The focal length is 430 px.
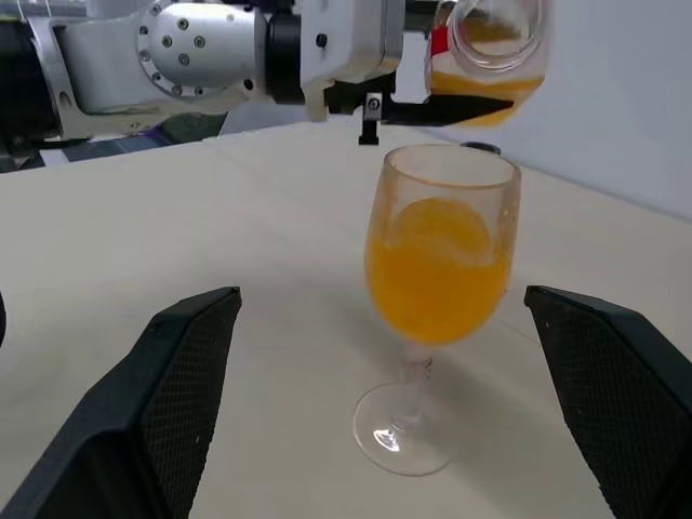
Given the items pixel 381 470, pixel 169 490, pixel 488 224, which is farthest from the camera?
pixel 381 470

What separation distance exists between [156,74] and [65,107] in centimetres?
5.4

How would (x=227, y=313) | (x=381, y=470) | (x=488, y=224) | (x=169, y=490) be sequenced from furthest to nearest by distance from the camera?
1. (x=381, y=470)
2. (x=488, y=224)
3. (x=227, y=313)
4. (x=169, y=490)

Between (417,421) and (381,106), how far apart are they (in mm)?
198

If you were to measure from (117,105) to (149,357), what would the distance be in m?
0.218

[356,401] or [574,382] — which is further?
[356,401]

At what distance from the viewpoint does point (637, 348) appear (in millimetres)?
68

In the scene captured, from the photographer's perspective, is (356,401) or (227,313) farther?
(356,401)

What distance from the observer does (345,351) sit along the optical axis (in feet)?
1.073

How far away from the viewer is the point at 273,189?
23.04 inches

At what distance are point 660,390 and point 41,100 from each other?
0.281 m

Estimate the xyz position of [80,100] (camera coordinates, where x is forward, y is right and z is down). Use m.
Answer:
(0.234, -0.143, -0.088)

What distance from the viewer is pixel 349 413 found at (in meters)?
0.281

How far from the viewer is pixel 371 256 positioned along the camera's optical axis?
0.634 ft

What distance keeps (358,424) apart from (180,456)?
0.223 m

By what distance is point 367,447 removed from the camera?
0.262 m

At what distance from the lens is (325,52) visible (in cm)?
17.7

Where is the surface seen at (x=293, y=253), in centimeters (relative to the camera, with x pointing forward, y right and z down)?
(44.4, -4.7, -0.5)

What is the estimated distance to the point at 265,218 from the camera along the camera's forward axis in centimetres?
50.8

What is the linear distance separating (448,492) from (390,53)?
0.761 ft

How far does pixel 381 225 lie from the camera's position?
0.605 ft

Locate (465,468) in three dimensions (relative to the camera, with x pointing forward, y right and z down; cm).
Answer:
(25.5, 7.6, 12.7)

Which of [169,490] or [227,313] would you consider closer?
[169,490]
